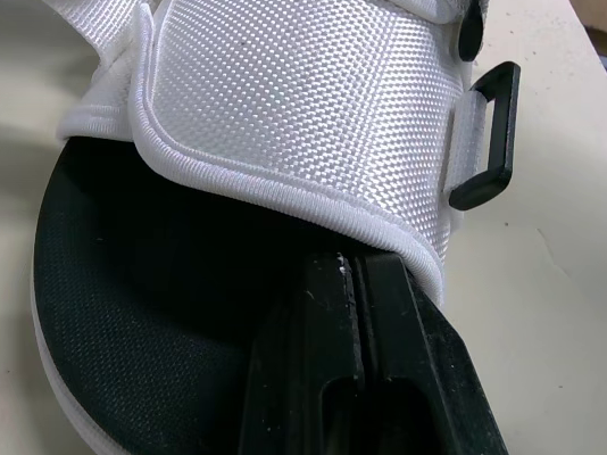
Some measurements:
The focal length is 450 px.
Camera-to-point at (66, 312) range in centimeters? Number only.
9
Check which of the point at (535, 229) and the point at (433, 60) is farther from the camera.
point at (535, 229)
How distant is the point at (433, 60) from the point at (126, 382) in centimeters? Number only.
10
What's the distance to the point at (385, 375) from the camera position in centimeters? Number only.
6
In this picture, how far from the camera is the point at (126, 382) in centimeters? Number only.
8
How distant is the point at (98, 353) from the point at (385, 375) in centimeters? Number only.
6
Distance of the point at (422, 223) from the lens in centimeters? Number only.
9
